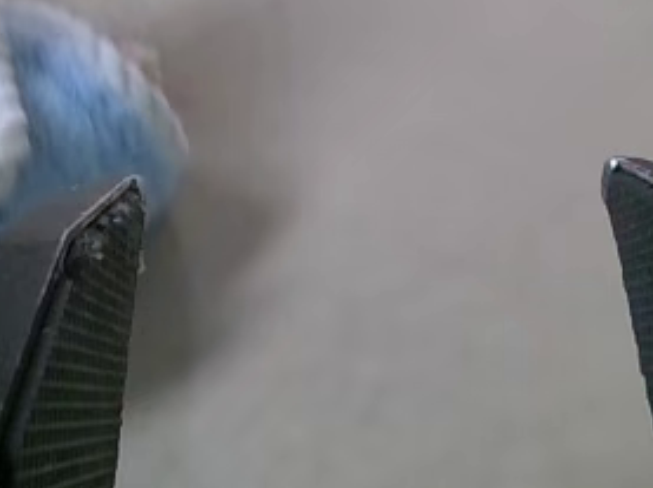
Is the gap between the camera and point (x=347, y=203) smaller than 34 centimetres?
Yes

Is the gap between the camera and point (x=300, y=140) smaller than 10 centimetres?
No

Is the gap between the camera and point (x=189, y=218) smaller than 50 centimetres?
Yes

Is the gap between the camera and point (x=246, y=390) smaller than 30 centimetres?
Yes

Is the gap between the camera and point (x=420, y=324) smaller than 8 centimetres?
No

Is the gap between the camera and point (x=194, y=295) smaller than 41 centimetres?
Yes

